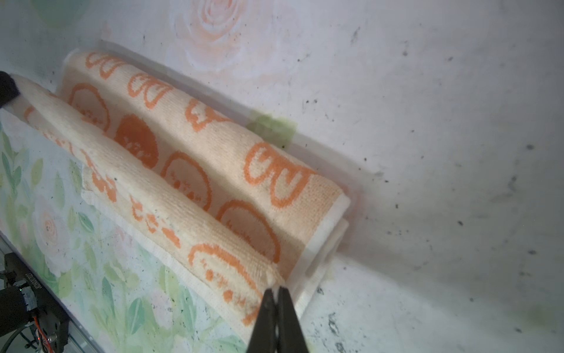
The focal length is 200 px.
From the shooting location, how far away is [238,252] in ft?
0.34

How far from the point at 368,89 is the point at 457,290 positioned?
109mm

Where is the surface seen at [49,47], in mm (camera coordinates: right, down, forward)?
(-271, -153, 236)

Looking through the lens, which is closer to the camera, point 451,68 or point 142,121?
point 451,68

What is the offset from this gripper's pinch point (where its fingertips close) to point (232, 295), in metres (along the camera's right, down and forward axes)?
(-0.023, 0.004, 0.009)

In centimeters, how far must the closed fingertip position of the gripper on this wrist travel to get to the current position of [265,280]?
0.9

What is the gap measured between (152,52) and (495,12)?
22.3 centimetres

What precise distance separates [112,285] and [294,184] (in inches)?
10.54

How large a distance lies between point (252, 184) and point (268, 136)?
3.6cm

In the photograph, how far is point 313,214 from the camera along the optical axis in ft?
0.34

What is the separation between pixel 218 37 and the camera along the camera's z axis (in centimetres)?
14.3

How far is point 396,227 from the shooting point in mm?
110

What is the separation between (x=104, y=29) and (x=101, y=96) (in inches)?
3.16

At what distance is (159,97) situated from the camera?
0.14 metres

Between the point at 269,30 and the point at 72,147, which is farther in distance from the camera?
the point at 72,147

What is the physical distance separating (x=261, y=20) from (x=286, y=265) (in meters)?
0.14

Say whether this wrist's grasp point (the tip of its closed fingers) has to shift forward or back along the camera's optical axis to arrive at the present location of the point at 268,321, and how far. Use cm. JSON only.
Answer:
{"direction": "back", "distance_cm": 2.4}

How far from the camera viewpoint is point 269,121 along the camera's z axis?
134mm

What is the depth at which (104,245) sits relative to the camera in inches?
9.22

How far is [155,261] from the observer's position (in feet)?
0.65

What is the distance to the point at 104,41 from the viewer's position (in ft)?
0.64

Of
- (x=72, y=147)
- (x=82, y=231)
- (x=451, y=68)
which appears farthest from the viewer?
(x=82, y=231)

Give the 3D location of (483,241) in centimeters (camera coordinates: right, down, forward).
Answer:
(10.0, 2.5, 9.5)

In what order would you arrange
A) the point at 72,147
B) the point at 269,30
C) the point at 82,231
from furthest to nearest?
the point at 82,231
the point at 72,147
the point at 269,30

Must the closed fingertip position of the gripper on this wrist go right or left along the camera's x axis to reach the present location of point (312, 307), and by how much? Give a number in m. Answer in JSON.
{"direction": "right", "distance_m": 0.025}

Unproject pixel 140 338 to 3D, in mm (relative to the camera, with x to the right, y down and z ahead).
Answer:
(-156, 163, 224)

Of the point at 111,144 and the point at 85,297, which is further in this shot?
the point at 85,297
